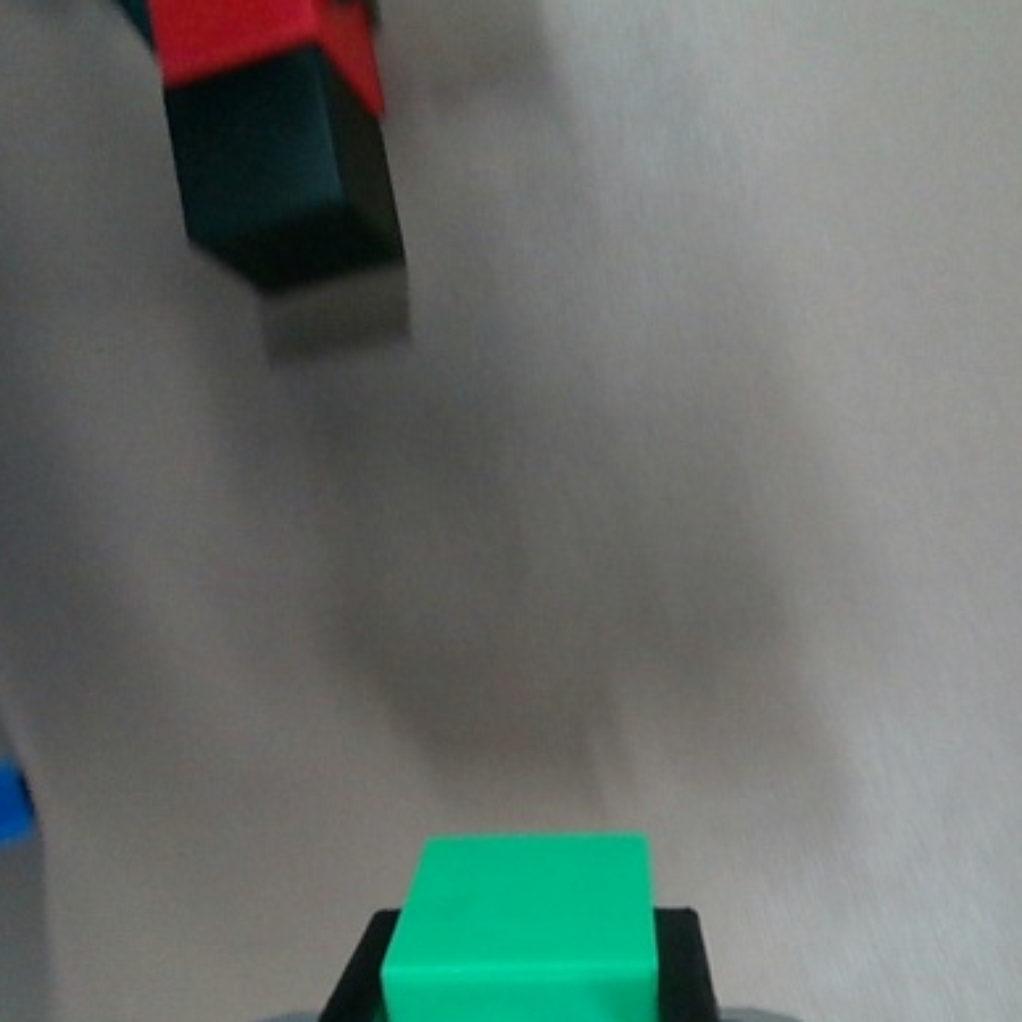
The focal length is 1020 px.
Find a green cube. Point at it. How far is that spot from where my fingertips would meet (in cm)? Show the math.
Where the fingertips would meet: at (534, 962), depth ≈ 16.4 cm
Green cube: at (522, 968), depth ≈ 12.4 cm
Ahead = object depth − fingertip depth = 12.4 − 16.4 = -4.0 cm
Right of the fingertips ≈ 0.1 cm
Down from the fingertips ≈ -1.4 cm
Total distance = √(ahead² + right² + down²) = √((-4.0)² + 0.1² + (-1.4)²) = 4.2 cm
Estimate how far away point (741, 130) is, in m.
0.223
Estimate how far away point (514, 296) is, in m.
0.229
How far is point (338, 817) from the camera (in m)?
0.234
